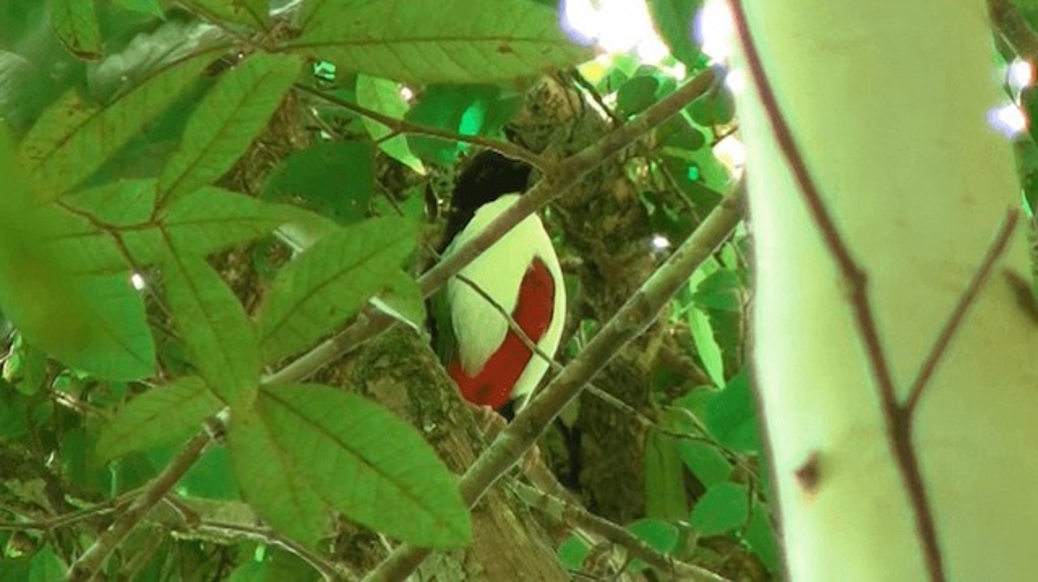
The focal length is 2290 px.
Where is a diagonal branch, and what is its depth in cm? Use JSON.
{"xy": [501, 226], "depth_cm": 126.0}
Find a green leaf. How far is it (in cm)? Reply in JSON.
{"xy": [161, 232], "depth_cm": 99.7}
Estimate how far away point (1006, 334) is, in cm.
81.1
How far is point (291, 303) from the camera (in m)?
1.028
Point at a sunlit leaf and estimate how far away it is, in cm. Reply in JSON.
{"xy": [368, 464], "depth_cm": 101.4}
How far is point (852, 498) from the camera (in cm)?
80.1
